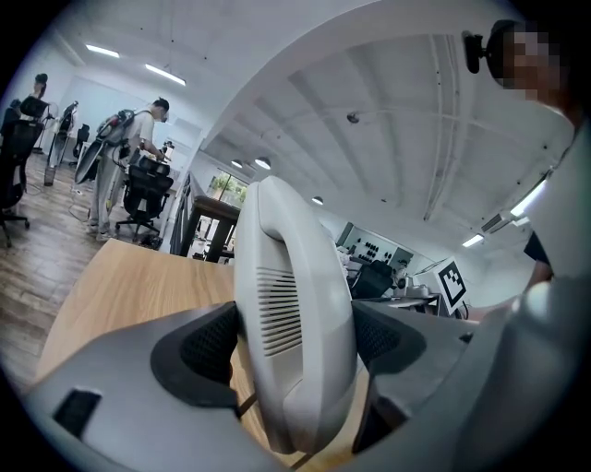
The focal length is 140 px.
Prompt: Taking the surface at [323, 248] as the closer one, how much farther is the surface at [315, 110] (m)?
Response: 2.41

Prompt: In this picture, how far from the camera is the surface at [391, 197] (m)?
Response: 4.33

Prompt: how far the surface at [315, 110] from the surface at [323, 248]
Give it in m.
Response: 3.76

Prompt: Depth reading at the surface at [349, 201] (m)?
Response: 5.76

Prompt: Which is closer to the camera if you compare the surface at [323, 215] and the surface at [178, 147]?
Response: surface at [178, 147]

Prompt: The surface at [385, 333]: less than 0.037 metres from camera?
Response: No

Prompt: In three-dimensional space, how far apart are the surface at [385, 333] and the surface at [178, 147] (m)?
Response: 5.34

